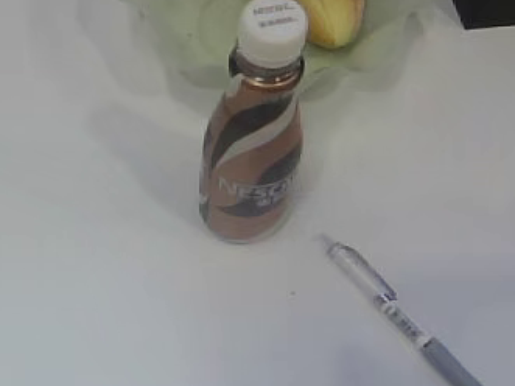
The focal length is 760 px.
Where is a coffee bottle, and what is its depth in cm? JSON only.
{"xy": [252, 148], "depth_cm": 40.4}
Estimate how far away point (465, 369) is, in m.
0.443
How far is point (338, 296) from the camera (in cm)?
47.0
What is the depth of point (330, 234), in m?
0.490
